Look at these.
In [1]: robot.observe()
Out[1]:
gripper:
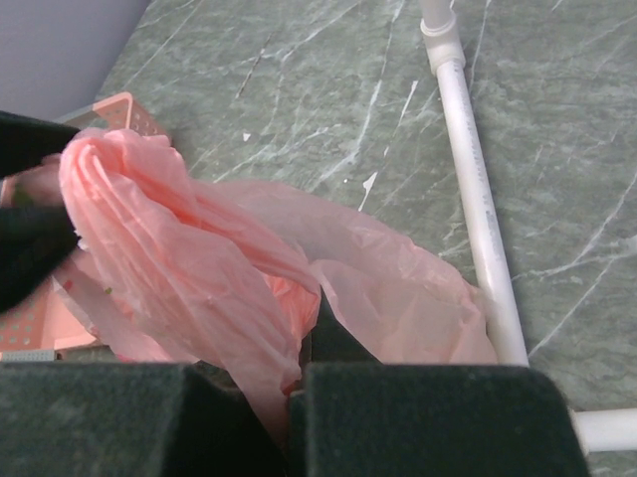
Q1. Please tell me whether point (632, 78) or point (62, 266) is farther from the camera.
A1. point (632, 78)

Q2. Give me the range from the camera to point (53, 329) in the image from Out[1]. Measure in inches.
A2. about 21.5 in

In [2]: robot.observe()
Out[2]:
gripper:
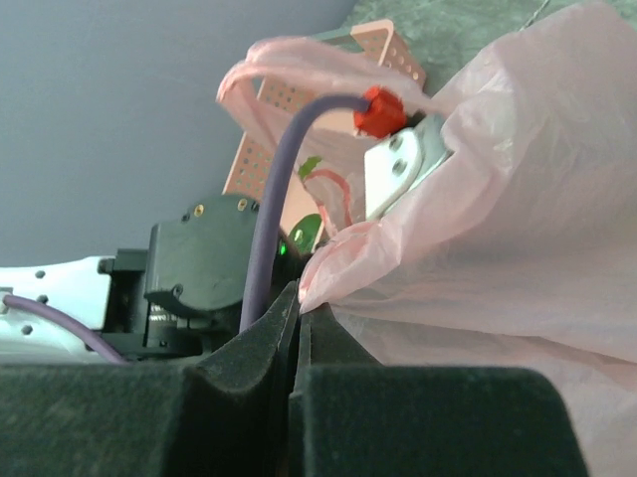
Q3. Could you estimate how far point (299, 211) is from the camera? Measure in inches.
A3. about 22.6 in

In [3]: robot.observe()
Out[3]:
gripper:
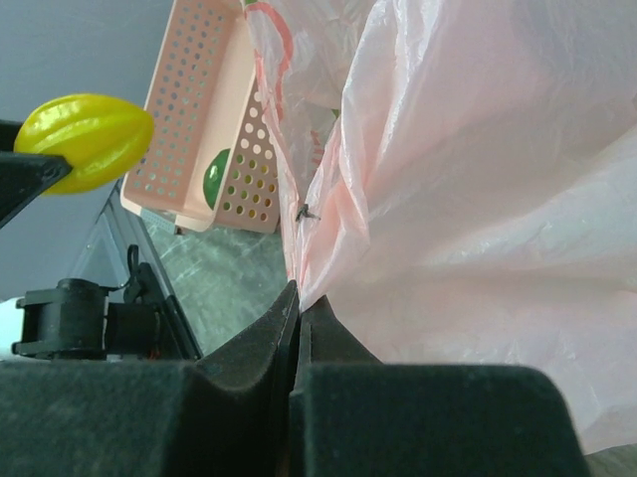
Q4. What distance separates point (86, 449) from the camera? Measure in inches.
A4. about 1.2 in

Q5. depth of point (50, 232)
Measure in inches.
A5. about 28.3 in

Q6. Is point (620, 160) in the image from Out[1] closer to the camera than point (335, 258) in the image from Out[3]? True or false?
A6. false

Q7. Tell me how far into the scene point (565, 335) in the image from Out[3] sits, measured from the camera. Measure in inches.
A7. about 7.6 in

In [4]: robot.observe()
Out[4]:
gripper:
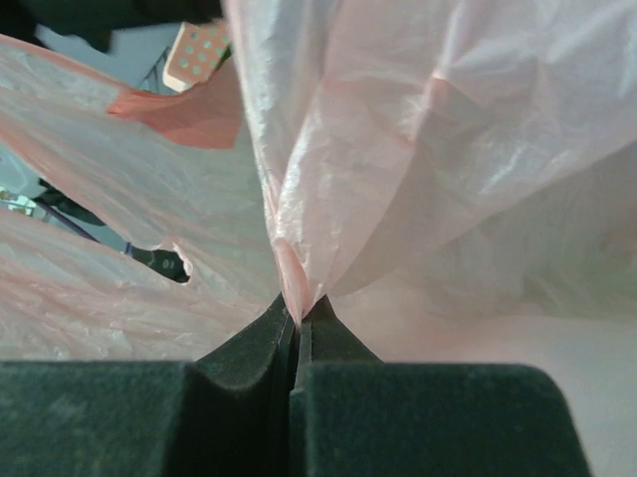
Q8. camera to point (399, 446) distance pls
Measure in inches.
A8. about 1.2 in

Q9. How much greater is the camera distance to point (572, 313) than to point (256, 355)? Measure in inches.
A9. about 6.1 in

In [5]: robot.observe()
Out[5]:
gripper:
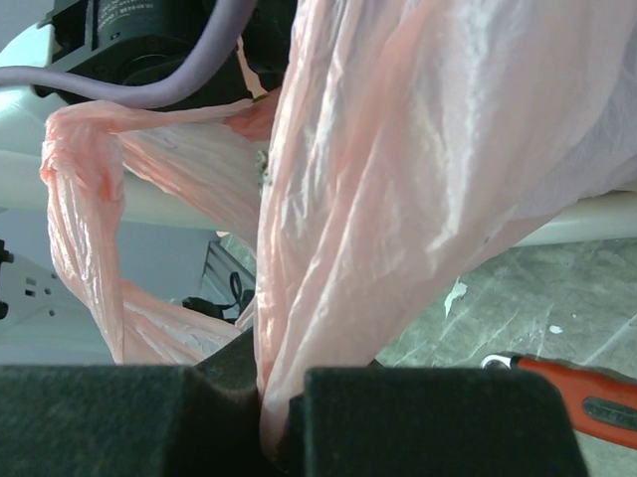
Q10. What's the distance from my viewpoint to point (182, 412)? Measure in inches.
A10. about 1.3 in

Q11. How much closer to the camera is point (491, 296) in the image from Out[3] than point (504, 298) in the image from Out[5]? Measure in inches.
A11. 4.4 in

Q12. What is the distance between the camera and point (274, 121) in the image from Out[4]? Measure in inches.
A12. about 5.5 in

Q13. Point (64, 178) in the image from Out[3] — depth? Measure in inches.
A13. about 11.1 in

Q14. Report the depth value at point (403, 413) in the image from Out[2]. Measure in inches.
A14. about 1.2 in

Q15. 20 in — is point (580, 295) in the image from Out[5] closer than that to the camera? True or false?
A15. true

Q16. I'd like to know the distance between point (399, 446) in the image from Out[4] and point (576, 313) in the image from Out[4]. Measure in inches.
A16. about 9.9 in

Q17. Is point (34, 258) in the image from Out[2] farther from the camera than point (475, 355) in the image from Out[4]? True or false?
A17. true

